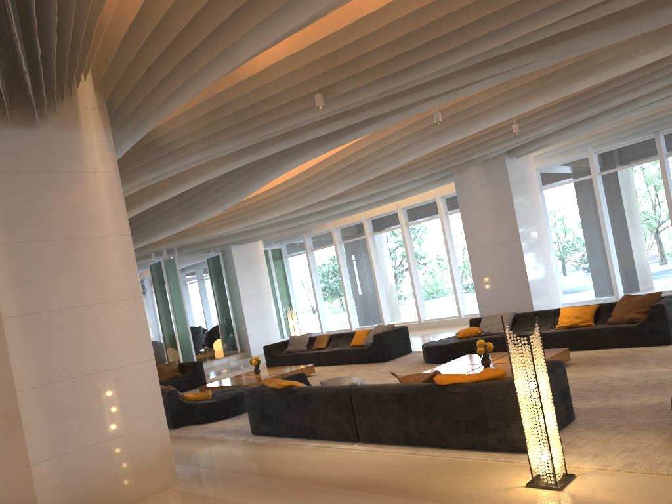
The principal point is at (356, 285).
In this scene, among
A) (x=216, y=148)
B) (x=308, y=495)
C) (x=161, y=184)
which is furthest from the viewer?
(x=161, y=184)

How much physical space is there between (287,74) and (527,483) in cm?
453

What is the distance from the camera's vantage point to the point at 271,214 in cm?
1361

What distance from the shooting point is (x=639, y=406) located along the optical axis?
5.33m

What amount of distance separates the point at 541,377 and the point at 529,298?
26.0 feet

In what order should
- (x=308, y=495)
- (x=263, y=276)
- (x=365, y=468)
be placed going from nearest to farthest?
(x=308, y=495)
(x=365, y=468)
(x=263, y=276)

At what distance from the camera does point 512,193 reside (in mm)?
11565

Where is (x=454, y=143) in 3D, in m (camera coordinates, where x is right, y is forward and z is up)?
(1.79, 10.62, 2.59)

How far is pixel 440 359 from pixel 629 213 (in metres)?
5.98

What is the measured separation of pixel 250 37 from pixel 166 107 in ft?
4.67

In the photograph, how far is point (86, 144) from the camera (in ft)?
18.2

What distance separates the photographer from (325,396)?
612cm

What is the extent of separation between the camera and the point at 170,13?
451cm

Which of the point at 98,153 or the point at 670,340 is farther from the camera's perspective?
the point at 670,340

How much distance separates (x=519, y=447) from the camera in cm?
465

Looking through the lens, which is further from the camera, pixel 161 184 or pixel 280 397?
pixel 161 184

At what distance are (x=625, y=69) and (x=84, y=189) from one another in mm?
6226

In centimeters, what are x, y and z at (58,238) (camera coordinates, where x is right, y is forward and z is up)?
(-269, 525, 42)

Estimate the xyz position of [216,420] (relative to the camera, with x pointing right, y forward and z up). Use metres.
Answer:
(-2.04, 8.48, -1.96)

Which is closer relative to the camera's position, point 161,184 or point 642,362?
point 642,362

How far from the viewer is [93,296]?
5.40 metres

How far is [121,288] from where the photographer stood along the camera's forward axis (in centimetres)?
560

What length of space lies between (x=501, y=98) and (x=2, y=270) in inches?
248
